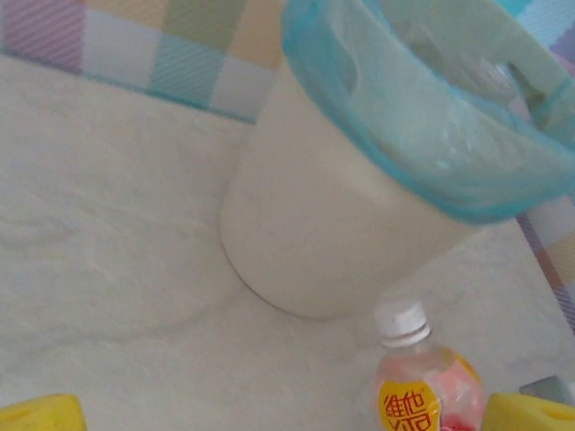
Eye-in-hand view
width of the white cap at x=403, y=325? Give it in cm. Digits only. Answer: 2.9
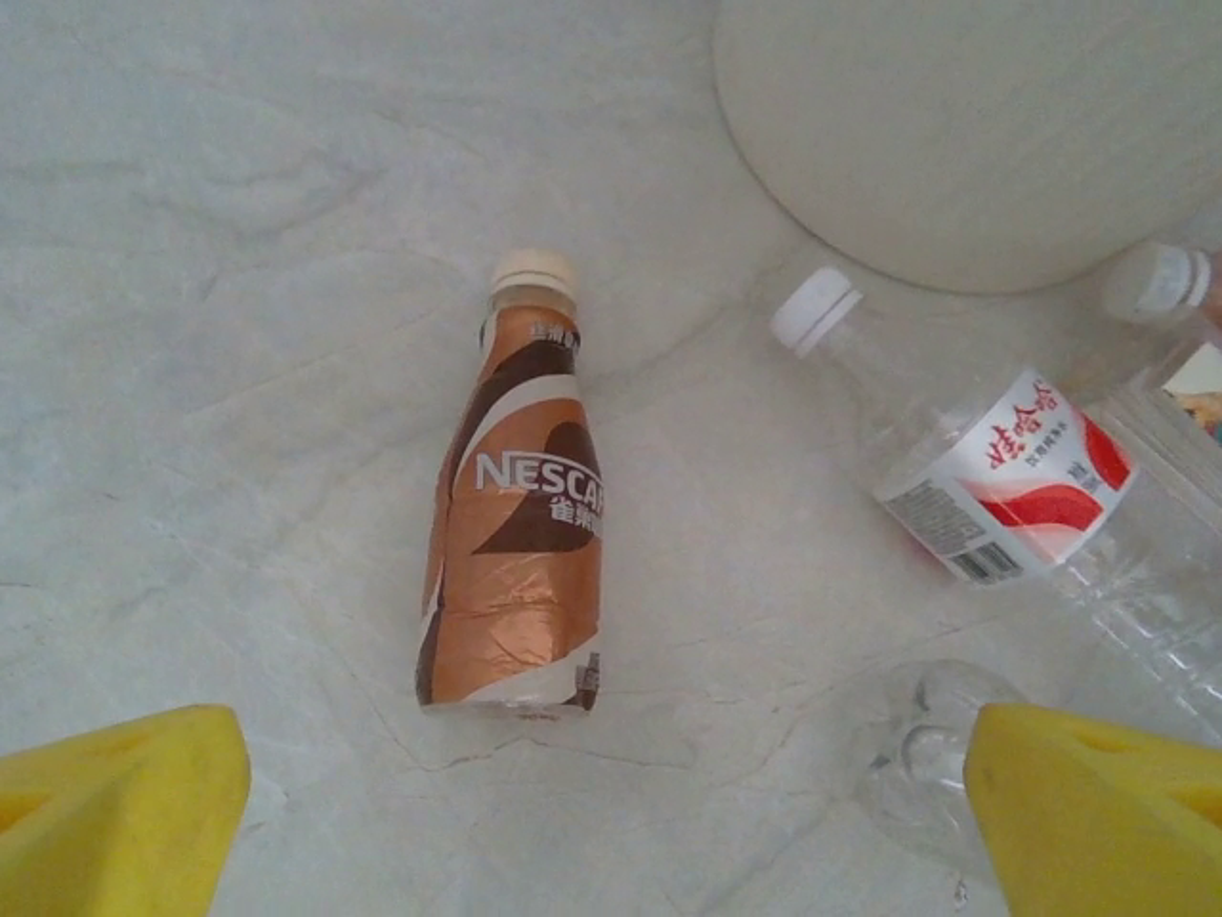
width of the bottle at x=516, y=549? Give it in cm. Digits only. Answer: 5.2
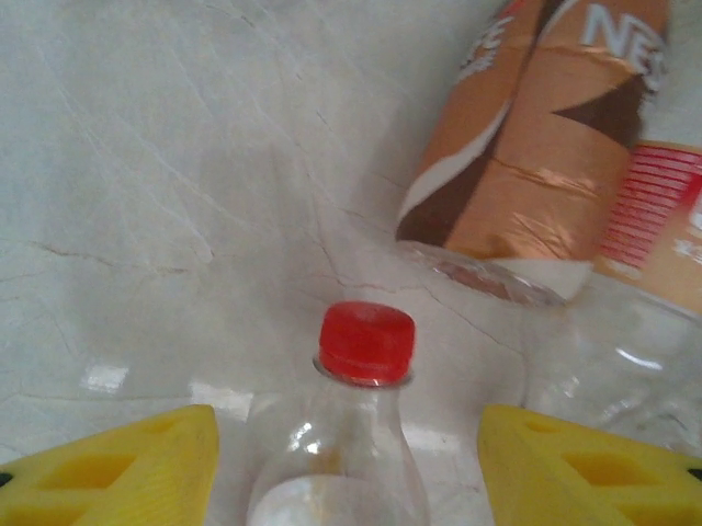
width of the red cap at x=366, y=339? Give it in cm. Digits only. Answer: 2.8
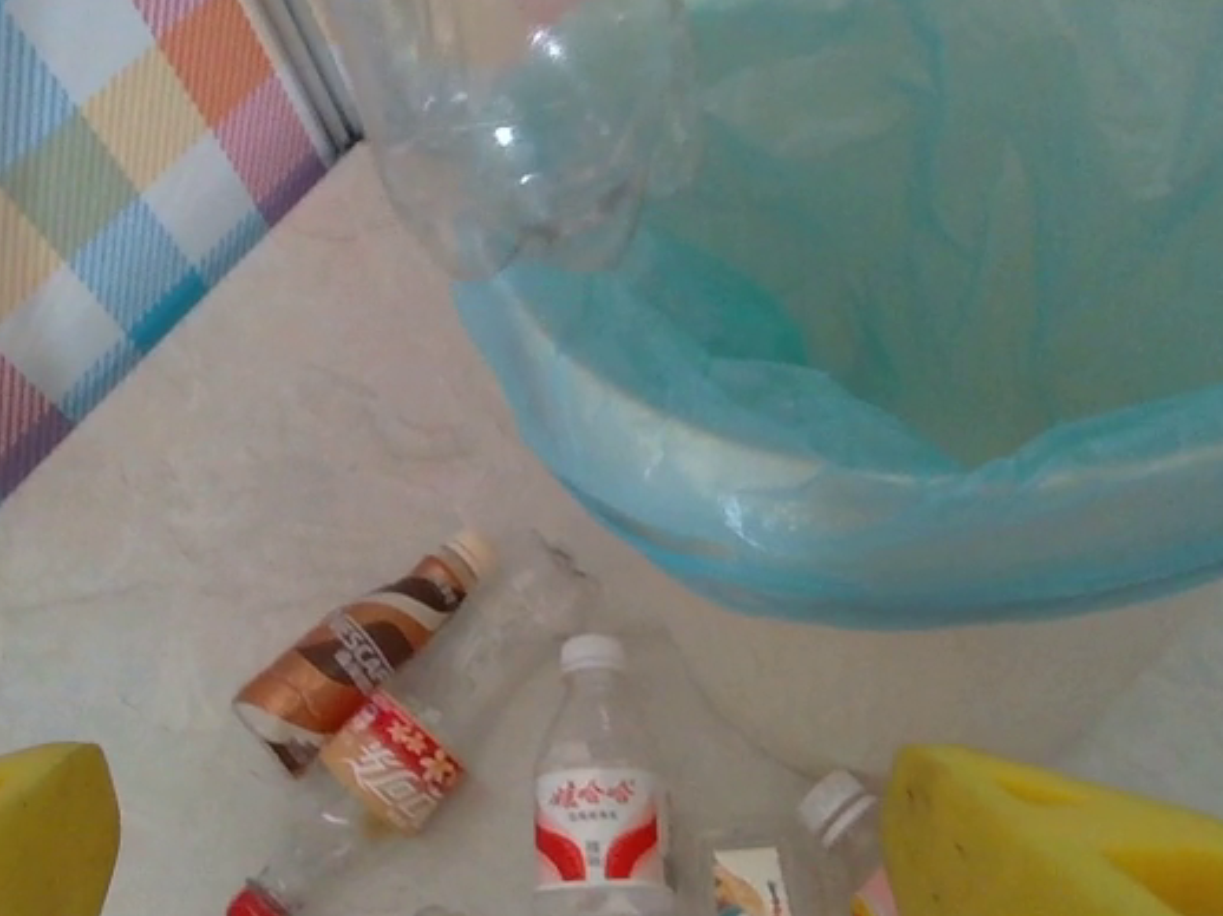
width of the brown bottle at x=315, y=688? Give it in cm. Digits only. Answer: 4.4
